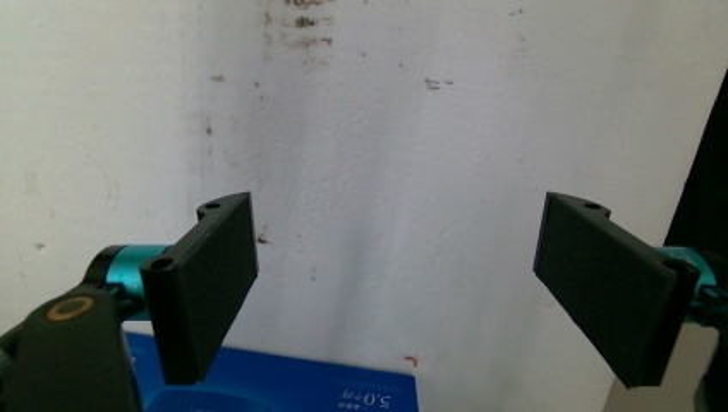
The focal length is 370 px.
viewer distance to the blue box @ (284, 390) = 24 centimeters
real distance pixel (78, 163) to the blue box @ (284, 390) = 20 centimeters
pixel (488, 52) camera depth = 21 centimeters
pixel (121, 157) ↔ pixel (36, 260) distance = 10 centimeters
